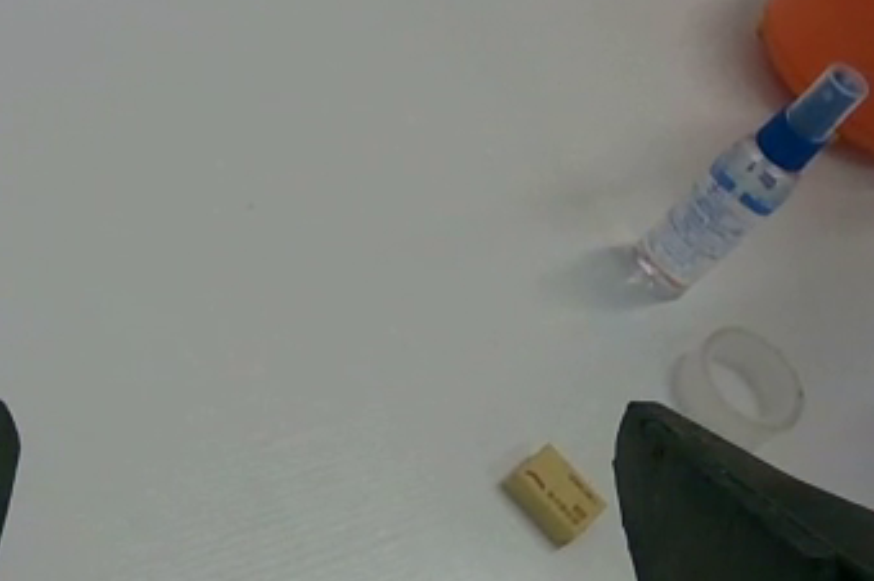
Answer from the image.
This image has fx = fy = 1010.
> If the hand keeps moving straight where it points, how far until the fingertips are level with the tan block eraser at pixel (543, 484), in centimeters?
10.2 centimeters.
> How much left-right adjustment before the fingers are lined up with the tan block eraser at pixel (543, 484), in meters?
Right: 0.077 meters.
